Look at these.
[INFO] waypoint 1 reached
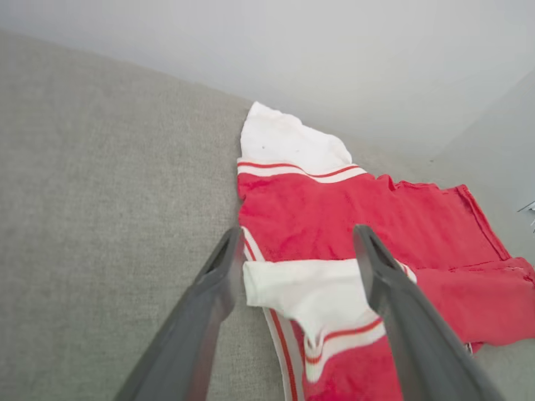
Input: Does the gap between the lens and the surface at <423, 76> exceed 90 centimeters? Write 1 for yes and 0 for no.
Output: 0
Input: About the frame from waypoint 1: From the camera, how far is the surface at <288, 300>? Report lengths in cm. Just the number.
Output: 18.1
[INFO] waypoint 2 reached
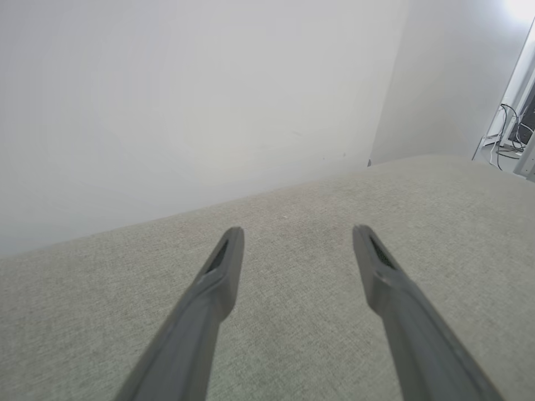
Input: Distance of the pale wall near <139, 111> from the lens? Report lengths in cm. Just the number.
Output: 37.3
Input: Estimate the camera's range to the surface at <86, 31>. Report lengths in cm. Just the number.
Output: 30.3
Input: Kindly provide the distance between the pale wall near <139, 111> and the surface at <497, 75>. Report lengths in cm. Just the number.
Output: 128.4
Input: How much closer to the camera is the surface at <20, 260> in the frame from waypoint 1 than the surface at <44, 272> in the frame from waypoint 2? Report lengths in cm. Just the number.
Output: 5.9
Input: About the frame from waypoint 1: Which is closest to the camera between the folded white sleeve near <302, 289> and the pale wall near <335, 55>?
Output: folded white sleeve
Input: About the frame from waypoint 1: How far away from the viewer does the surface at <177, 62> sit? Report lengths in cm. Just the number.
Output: 45.5
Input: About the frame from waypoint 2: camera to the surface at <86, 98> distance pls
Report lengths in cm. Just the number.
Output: 33.6
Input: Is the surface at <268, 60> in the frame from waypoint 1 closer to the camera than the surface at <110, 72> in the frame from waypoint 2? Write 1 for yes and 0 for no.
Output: 0
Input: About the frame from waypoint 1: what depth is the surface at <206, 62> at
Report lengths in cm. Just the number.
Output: 46.0
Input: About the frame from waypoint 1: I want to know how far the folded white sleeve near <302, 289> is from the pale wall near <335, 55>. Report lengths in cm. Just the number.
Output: 44.4
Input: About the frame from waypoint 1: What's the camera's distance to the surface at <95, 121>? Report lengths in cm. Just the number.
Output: 24.0
